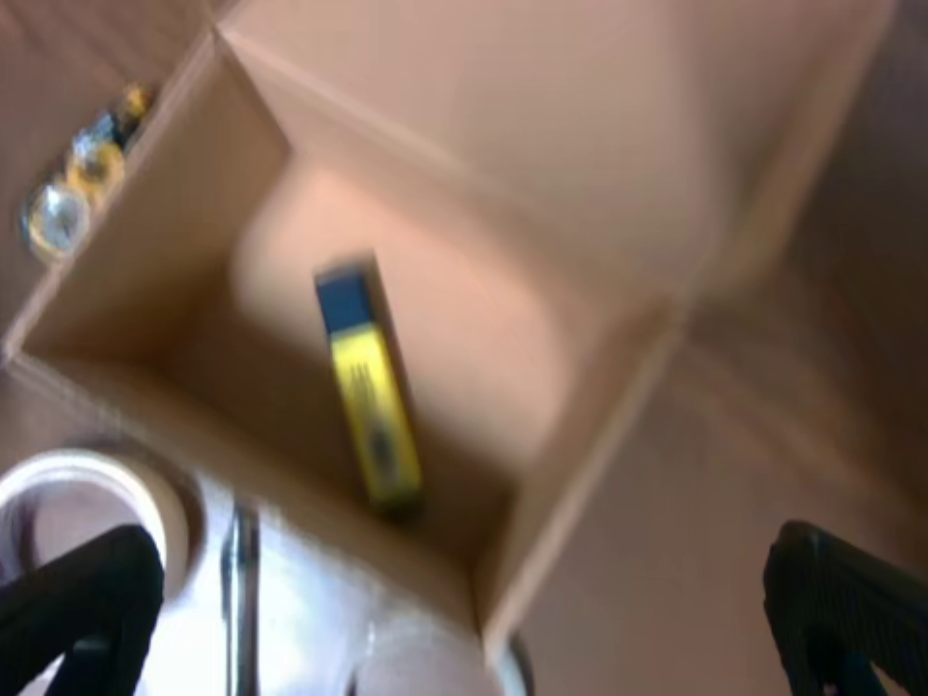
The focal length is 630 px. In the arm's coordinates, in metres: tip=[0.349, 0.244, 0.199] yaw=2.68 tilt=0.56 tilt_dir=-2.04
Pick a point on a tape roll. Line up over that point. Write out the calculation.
Tape roll: at (64, 466)
Spot straight below the gripper: (455, 477)
Error right in the picture ≈ -0.179 m
Error up in the picture ≈ 0.003 m
Picture right, in the arm's axes = (cos(yaw), sin(yaw)) = (cos(2.68), sin(2.68)) = (-0.895, 0.445)
Picture up, in the arm's axes = (-sin(yaw), cos(yaw)) = (-0.445, -0.895)
Move = error right × picture right + error up × picture up = -0.179 × (-0.895, 0.445) + 0.003 × (-0.445, -0.895) = (0.159, -0.082) m
Goal = tip + move = (0.349, 0.244) + (0.159, -0.082) = (0.508, 0.162) m
Length of the move = √(0.159² + (-0.082)²) = 0.179 m
Already lined up (within 0.02 m)? 0.179 ≥ 0.02, so no
